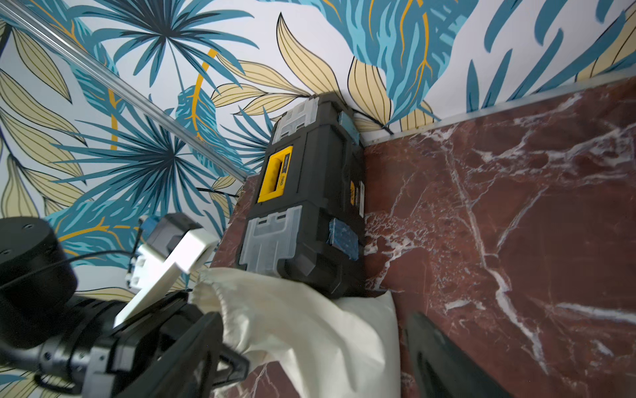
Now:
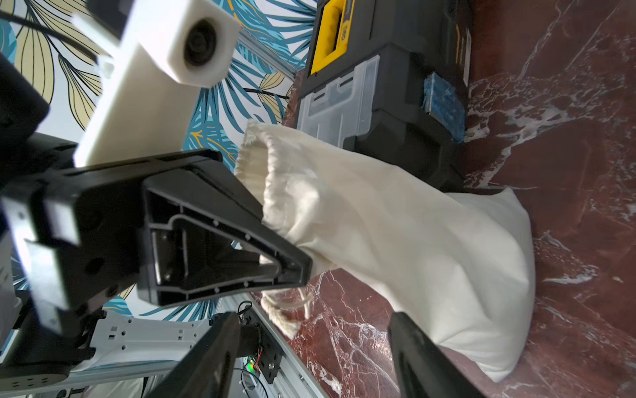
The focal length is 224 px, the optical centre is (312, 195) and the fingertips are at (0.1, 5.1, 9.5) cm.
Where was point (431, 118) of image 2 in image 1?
[333, 248]
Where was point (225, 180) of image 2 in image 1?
[198, 317]
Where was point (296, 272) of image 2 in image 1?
[240, 371]
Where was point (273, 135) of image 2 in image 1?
[220, 284]
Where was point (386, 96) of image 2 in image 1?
[304, 235]
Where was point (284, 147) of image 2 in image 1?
[228, 294]
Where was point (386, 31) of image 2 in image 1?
[305, 192]
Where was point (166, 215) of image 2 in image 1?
[167, 346]
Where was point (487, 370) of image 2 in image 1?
out of view
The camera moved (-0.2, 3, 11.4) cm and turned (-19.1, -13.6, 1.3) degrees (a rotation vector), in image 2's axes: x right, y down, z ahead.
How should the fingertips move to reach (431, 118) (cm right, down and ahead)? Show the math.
In image 1: (333, 248)
Lens distortion: small, but non-square pixels can throw off triangulation
Estimated depth ≈ 21.6 cm
Right of the camera ≈ 11.5 cm
Down from the camera ≈ -6.9 cm
Offset = (right, down, depth) − fingertips = (11.5, -6.9, 21.6) − (0.1, 5.1, 9.5) = (11.4, -12.0, 12.1) cm
Between the fingers? no
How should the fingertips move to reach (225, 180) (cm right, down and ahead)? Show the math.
In image 1: (198, 317)
Lens distortion: small, but non-square pixels can throw off triangulation
Estimated depth ≈ 12.1 cm
Right of the camera = (x − centre x) × depth ÷ focal length = (225 − 312) × 12.1 ÷ 224 = -4.7 cm
Down from the camera = (y − centre y) × depth ÷ focal length = (180 − 195) × 12.1 ÷ 224 = -0.8 cm
Offset = (right, down, depth) − fingertips = (-4.7, -0.8, 12.1) − (0.1, 5.1, 9.5) = (-4.8, -5.9, 2.6) cm
Between the fingers? no
